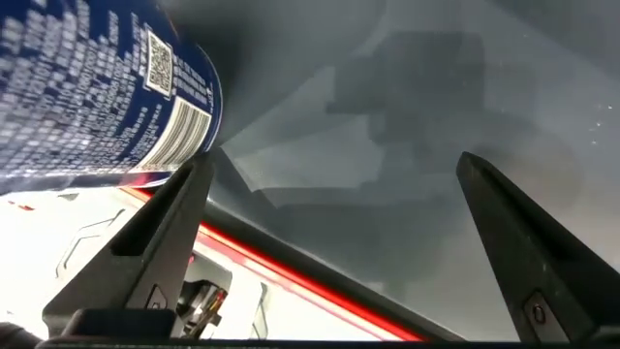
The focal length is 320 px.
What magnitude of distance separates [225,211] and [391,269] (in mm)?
79

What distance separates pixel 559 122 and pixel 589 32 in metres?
0.044

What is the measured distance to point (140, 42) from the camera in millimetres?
74

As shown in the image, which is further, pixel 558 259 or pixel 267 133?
pixel 267 133

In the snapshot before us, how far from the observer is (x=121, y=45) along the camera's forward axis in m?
0.068

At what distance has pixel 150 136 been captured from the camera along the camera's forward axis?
88mm

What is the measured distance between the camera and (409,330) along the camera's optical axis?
147 mm

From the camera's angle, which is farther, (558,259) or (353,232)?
(353,232)

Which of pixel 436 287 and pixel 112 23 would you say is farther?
pixel 436 287

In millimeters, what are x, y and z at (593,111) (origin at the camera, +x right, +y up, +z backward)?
(129, 30, -147)

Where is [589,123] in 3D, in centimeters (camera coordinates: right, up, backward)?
(12.7, 2.5, -14.7)

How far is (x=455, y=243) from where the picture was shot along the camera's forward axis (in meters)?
0.141

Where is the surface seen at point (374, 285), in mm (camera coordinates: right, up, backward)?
(28, -49, -144)

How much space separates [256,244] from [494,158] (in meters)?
0.114

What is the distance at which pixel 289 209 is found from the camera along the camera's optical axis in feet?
0.461

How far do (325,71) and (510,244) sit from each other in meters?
0.094

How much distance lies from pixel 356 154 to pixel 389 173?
0.054 feet

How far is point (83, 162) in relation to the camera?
0.072m

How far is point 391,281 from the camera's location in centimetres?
14.3

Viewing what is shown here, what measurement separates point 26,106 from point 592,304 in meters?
0.114

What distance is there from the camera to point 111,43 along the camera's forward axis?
6.5cm
